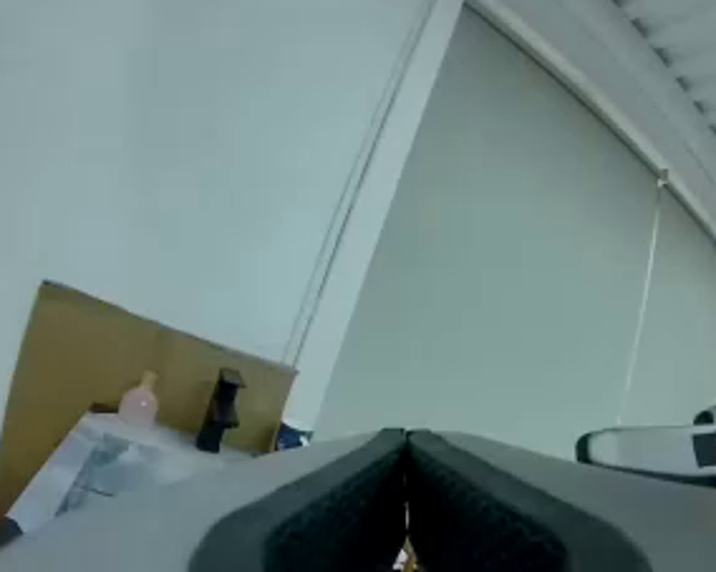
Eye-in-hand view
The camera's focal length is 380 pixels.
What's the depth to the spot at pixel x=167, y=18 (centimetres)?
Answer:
about 80.3 centimetres
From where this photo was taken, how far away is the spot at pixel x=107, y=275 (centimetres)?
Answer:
about 78.9 centimetres
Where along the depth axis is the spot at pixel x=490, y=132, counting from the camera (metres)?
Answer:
about 1.411 metres
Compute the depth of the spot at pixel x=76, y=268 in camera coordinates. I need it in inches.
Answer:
about 30.0 inches
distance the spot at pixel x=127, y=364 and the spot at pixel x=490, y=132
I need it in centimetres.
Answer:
about 145.9 centimetres
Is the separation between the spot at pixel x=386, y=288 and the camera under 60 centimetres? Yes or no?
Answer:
no
